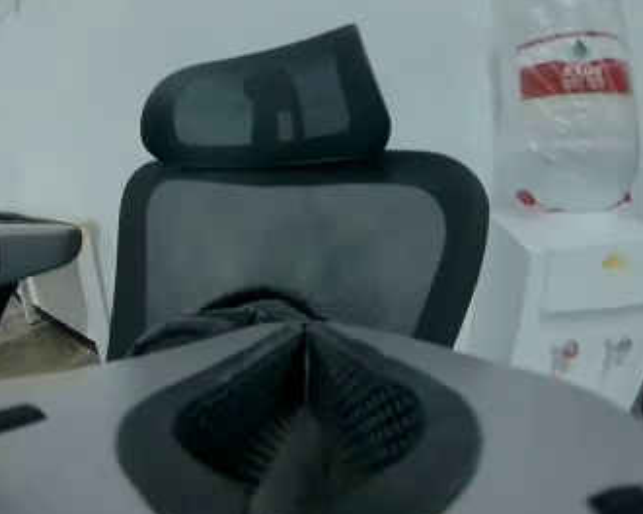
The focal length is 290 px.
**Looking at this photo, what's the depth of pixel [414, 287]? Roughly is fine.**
roughly 0.29 m

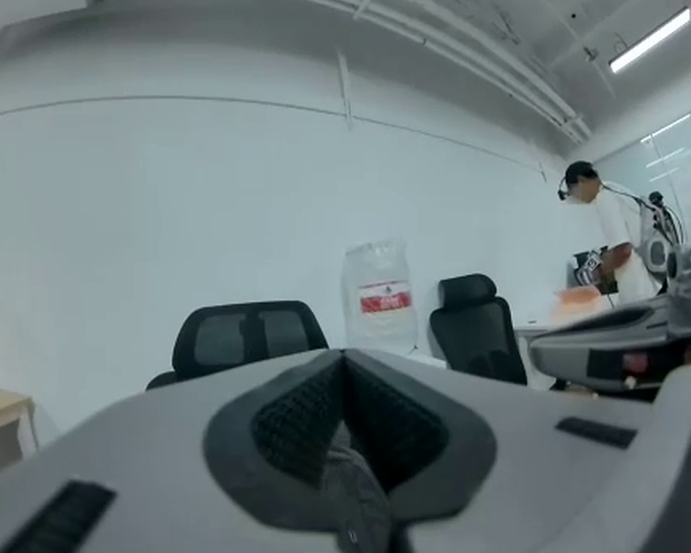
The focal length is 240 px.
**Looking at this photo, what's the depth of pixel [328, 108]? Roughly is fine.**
roughly 1.10 m

